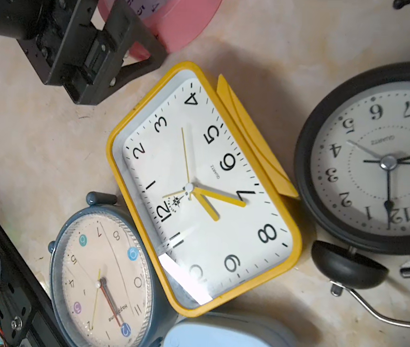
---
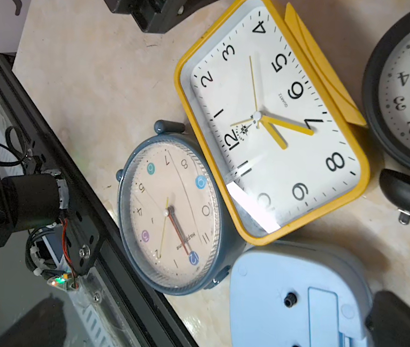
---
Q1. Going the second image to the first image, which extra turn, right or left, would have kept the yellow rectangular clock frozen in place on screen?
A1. left

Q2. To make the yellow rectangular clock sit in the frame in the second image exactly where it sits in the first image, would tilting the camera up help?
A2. yes

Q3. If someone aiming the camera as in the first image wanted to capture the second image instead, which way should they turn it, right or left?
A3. left

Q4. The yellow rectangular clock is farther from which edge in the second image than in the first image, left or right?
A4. left

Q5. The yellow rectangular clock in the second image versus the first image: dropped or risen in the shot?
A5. risen

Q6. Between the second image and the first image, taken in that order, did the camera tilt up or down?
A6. up

